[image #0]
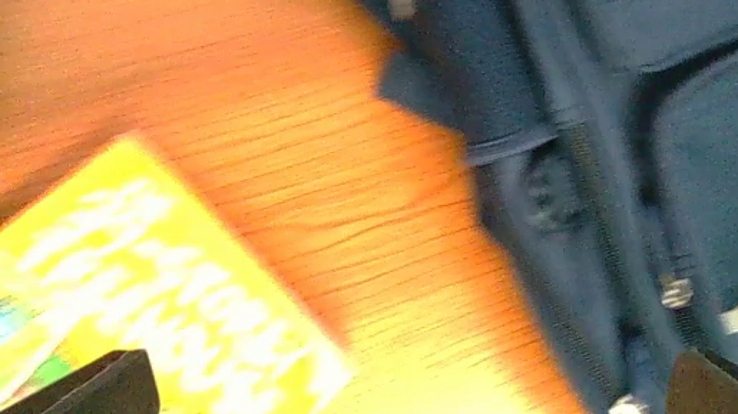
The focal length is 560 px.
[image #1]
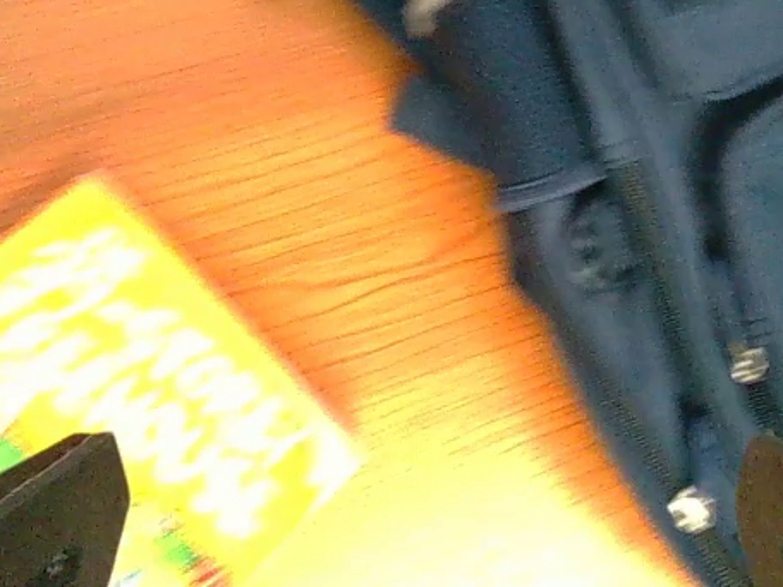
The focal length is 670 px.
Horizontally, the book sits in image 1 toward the left.
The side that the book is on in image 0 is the left.
